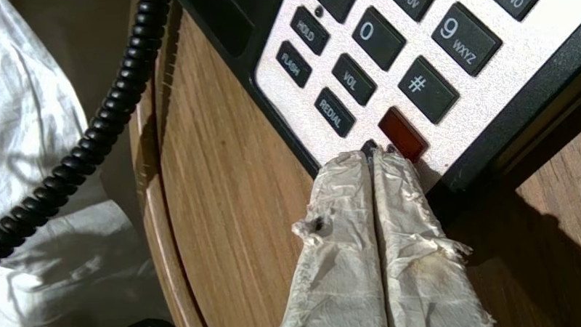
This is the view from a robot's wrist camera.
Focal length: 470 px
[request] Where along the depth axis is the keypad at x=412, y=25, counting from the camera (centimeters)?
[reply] about 11.5 cm
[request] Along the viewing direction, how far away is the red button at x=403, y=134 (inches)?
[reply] about 4.8 in
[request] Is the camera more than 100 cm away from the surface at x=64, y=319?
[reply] no
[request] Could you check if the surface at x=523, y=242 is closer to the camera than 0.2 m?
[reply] yes
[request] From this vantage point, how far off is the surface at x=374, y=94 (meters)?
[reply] about 0.127 m
